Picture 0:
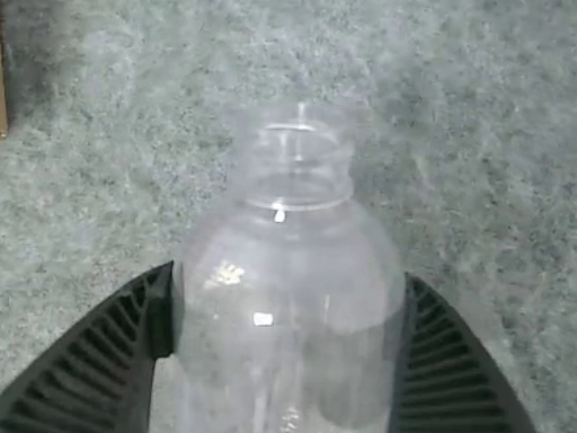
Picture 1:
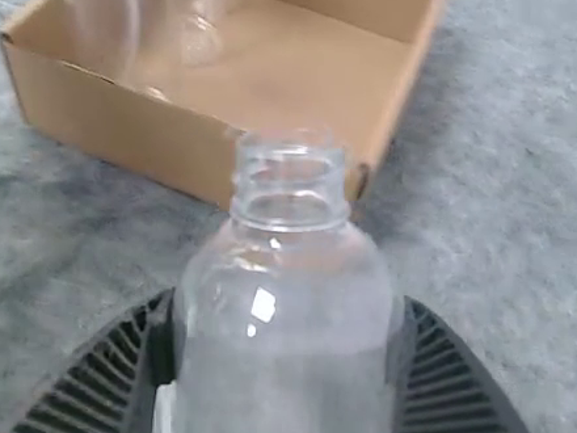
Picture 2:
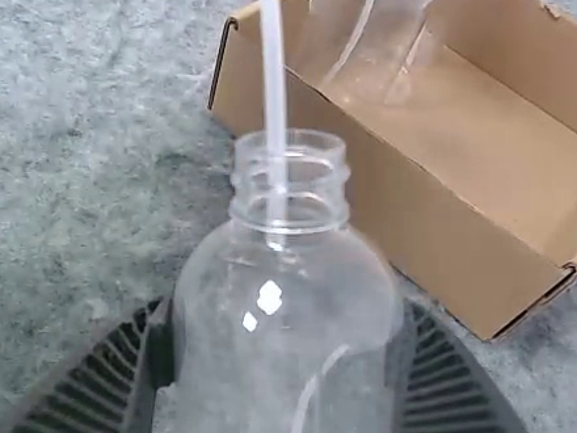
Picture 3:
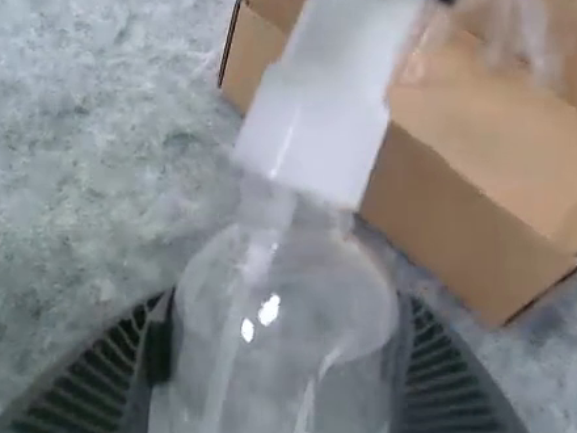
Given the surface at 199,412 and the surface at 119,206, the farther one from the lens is the surface at 119,206.
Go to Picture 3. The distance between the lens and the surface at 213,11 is three hundred three millimetres.
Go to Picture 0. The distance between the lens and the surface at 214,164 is two hundred seven millimetres.
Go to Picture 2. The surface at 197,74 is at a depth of two hundred seventy-seven millimetres.
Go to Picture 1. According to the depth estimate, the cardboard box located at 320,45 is three hundred twenty-one millimetres from the camera.
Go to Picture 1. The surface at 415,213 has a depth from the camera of two hundred sixty-four millimetres.
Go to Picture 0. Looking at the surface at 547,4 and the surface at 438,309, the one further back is the surface at 547,4.
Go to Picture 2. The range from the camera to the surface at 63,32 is two hundred sixty-nine millimetres.
